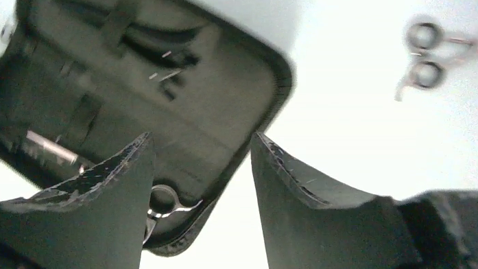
- Which half of the photo would you search to find the part of the case at (123, 64), left or right?
- left
- If you counted objects on each side of the photo's vertical midline, which side's count, left or right, would leave out the scissors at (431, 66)?
- left
- If only the right half of the picture were kept, would the scissors be cropped out?
- no
